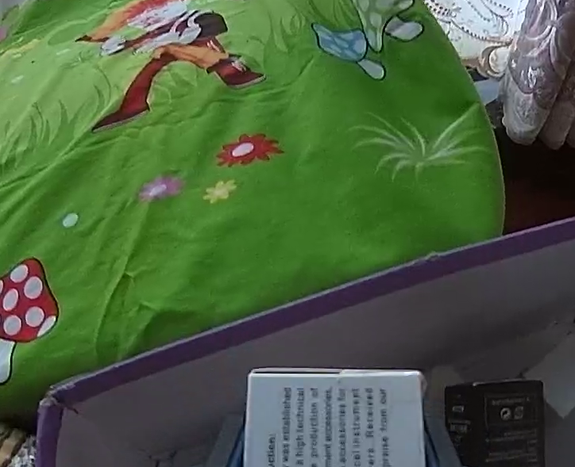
viewer distance to point column 32, row 78	404 mm.
viewer distance to point column 302, row 130	269 mm.
viewer distance to point column 59, row 380	198 mm.
viewer distance to point column 569, row 5	697 mm.
viewer distance to point column 124, row 30	423 mm.
viewer distance to point column 459, row 284	204 mm.
point column 445, row 293 distance from lens	206 mm.
